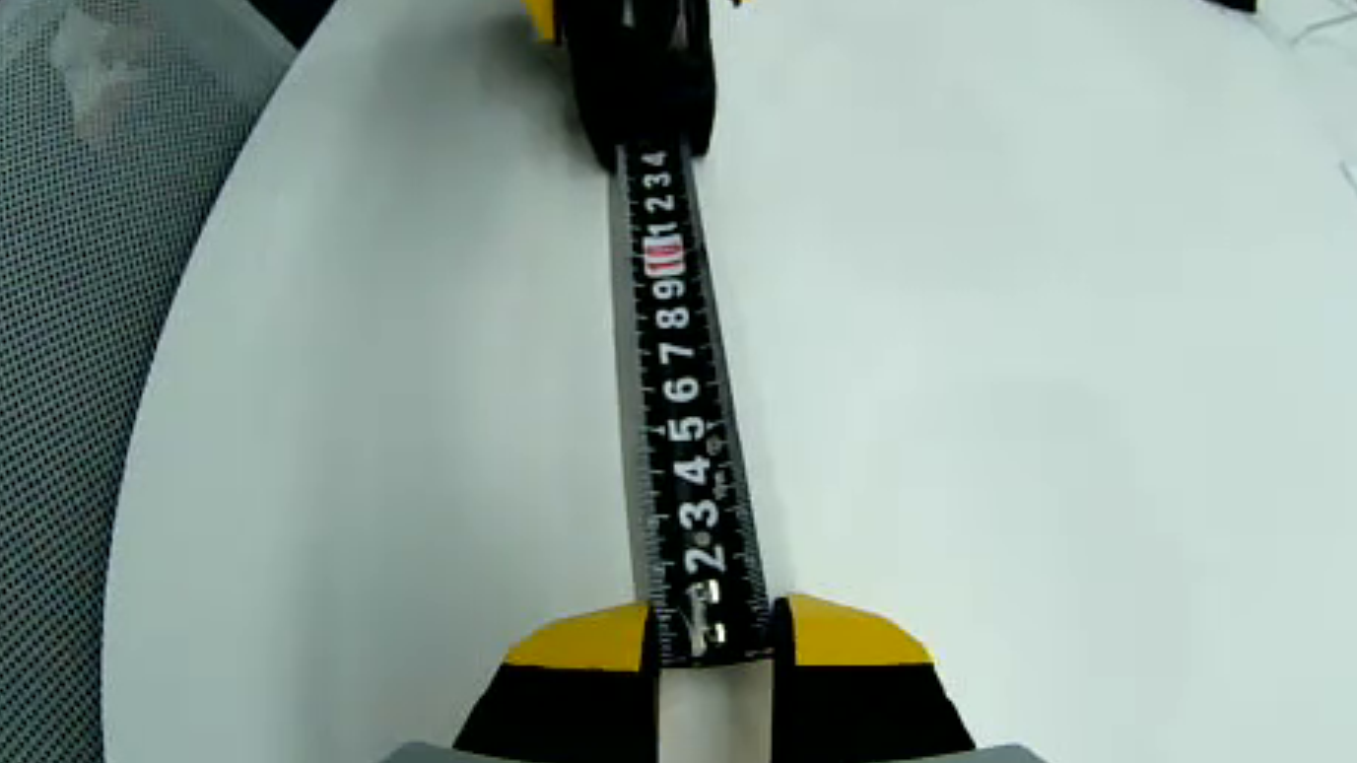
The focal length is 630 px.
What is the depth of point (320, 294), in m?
0.175
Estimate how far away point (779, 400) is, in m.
0.151
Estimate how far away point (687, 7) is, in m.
0.172
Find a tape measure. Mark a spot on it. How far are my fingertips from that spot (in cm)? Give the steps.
Where the fingertips would meet: at (735, 579), depth ≈ 12.5 cm
Tape measure: at (705, 589), depth ≈ 11.6 cm
Forward = object depth - fingertip depth = 11.6 - 12.5 = -0.9 cm
Right of the fingertips ≈ -0.6 cm
Down from the fingertips ≈ -0.2 cm
Straight-line distance = sqrt(forward^2 + right^2 + down^2) = sqrt((-0.9)^2 + (-0.6)^2 + (-0.2)^2) = 1.1 cm
